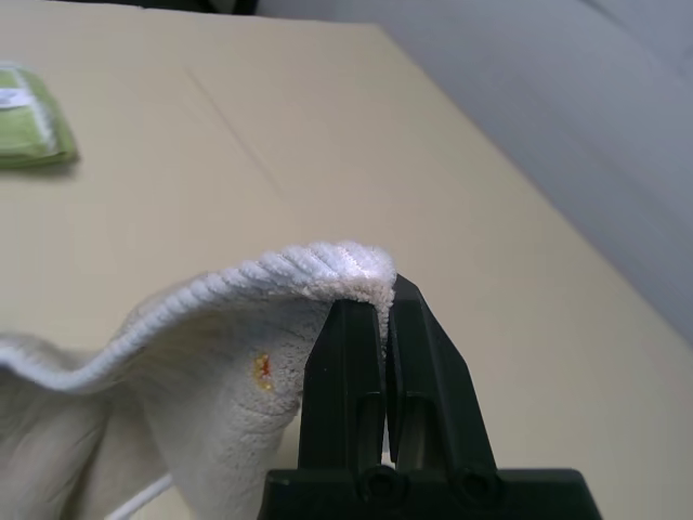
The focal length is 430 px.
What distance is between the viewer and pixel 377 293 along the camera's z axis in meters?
0.11

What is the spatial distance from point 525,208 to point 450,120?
0.24 meters

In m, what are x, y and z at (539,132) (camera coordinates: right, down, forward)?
(0.450, -0.287, 0.958)

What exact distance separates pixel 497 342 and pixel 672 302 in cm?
59.9

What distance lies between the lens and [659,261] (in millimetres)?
880

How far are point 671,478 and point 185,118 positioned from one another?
0.76 metres

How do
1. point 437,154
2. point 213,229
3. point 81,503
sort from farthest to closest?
point 437,154, point 213,229, point 81,503

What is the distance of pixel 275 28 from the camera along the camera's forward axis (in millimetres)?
773

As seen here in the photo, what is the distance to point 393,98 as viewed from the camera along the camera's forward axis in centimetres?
81.2

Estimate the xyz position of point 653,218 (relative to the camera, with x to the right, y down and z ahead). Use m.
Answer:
(0.641, -0.085, 0.864)

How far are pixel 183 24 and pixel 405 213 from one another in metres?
0.46

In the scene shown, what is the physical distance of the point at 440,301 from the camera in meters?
0.55

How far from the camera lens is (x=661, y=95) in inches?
31.34

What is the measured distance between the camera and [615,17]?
2.637 feet

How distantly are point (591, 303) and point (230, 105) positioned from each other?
2.091 feet

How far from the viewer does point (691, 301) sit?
2.837 ft

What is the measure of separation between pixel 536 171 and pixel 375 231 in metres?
0.61

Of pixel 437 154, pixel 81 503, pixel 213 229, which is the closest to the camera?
pixel 81 503

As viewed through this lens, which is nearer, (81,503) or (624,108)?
(81,503)

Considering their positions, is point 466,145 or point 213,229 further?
point 466,145

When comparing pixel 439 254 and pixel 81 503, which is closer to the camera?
pixel 81 503

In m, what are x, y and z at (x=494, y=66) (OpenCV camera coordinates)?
(0.355, -0.446, 0.979)

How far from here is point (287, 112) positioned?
643 mm
